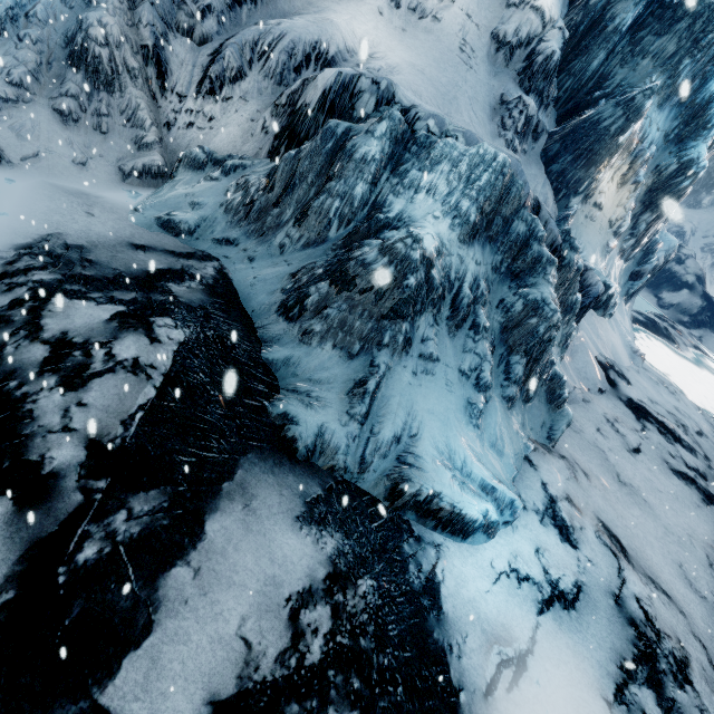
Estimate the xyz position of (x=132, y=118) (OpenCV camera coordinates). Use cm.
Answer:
(-621, -658, 987)

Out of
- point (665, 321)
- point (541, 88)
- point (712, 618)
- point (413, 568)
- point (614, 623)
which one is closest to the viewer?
point (413, 568)

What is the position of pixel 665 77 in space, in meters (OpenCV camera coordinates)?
(15.35, -13.91, 17.77)

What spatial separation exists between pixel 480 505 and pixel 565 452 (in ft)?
18.0

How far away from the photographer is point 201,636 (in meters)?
3.97

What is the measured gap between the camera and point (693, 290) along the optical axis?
42.9 m

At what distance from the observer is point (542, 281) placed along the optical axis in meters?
9.55

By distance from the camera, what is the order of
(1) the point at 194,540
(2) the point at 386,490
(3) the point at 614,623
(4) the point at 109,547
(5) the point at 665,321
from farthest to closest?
(5) the point at 665,321 > (3) the point at 614,623 > (2) the point at 386,490 > (1) the point at 194,540 > (4) the point at 109,547

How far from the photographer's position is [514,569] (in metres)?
6.98

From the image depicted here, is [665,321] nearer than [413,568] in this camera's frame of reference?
No

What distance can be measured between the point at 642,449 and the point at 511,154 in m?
11.2

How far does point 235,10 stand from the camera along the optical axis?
1123 centimetres

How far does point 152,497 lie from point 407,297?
18.2 ft

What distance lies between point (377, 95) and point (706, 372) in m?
38.0

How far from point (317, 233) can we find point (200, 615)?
7811 mm

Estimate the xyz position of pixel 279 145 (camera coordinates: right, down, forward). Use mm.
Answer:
(-2175, -5931, 10016)

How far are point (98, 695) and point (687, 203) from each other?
108773mm

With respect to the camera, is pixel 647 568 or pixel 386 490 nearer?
pixel 386 490

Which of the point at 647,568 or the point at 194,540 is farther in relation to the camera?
the point at 647,568

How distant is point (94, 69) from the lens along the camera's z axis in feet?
29.7

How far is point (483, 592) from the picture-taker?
6398 millimetres

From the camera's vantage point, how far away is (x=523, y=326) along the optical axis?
9.26 m

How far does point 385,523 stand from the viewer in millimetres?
6168
